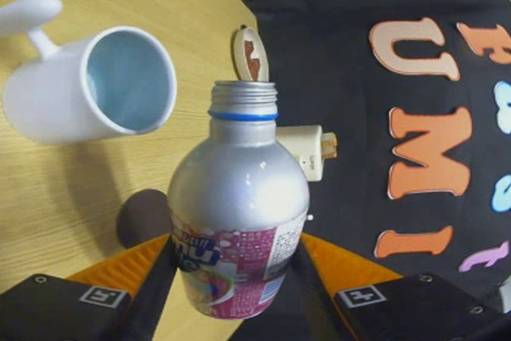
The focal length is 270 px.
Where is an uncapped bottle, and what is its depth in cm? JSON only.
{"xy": [238, 199], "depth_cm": 9.3}
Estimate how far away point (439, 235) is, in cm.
62.5
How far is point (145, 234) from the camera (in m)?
0.276
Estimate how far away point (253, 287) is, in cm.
10.9
